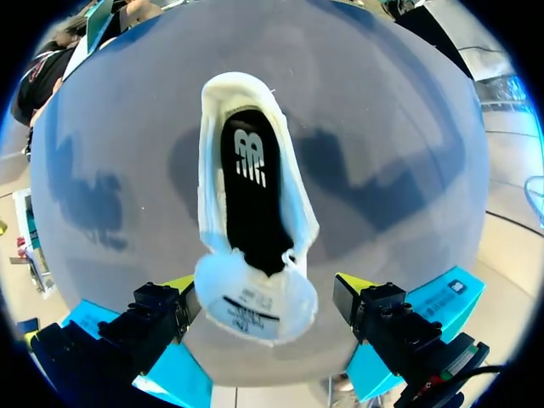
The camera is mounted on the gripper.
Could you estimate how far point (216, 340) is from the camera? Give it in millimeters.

275 mm

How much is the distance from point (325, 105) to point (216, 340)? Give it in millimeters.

443 mm

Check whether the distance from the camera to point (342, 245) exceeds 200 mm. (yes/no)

yes

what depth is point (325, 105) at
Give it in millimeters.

202 mm

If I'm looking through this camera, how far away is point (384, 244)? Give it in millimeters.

249 mm

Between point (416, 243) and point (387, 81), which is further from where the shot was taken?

point (416, 243)

